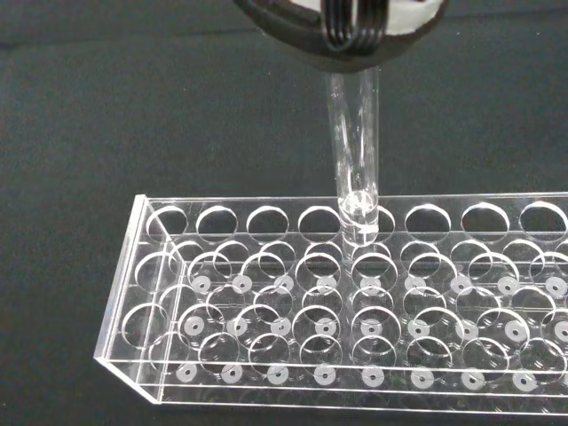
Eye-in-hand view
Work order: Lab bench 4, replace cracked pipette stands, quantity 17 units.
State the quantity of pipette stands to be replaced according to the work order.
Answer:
The work order calls for 17 units.
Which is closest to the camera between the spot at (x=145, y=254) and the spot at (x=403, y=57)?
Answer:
spot at (x=145, y=254)
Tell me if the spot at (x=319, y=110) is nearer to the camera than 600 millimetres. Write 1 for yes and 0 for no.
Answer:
1
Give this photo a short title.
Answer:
Placing a Test Tube in a Clear Rack
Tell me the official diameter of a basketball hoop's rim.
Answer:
A basketball hoop's rim is 18 inches, or about 46 cm, in diameter.
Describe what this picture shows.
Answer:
A dark gripper holds a clear test tube upright at the back row of a transparent rack with round holes, set on a black surface.
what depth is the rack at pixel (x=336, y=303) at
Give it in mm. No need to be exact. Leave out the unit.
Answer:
288
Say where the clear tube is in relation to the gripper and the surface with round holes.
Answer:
Below the gripper, at the holed rack's back row
